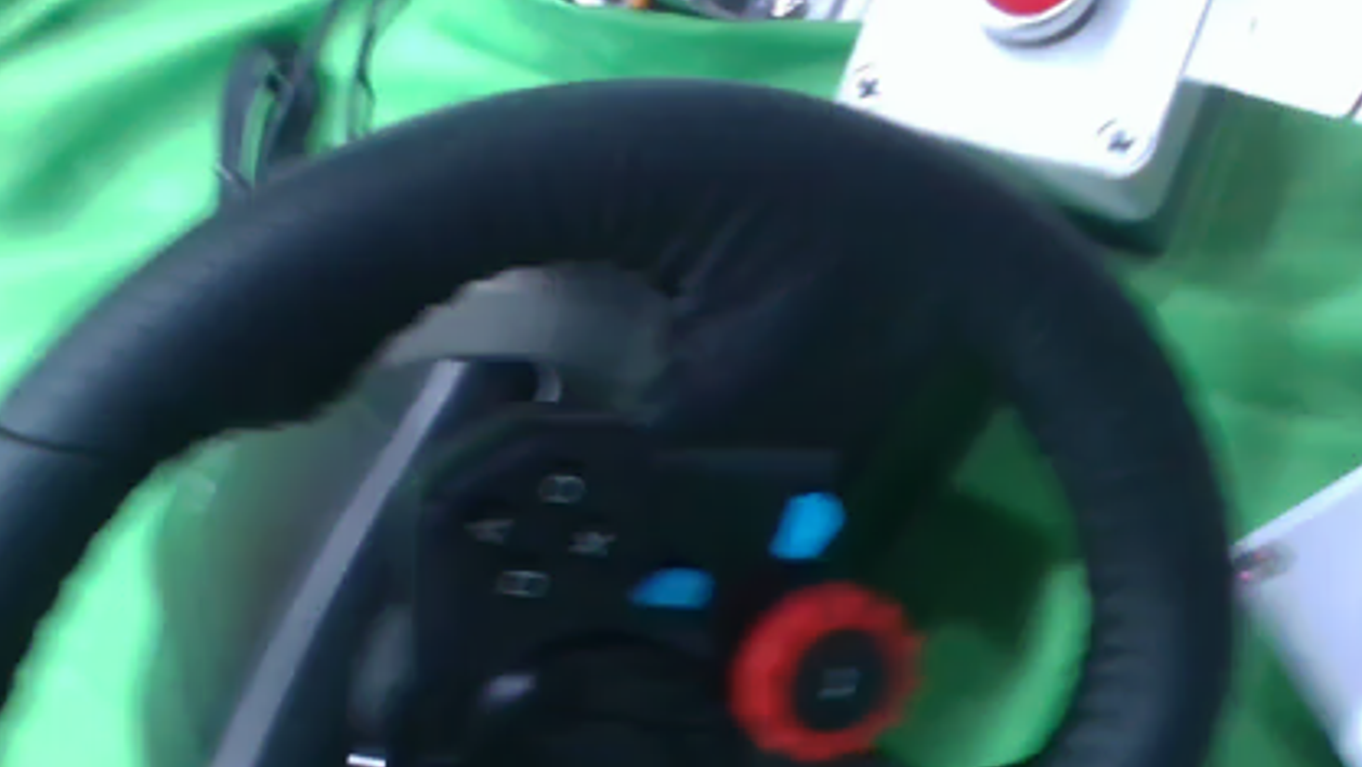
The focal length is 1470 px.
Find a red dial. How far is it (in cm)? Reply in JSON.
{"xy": [827, 615], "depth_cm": 28.6}
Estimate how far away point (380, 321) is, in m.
0.237
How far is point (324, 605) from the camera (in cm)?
33.9
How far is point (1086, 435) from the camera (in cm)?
27.9
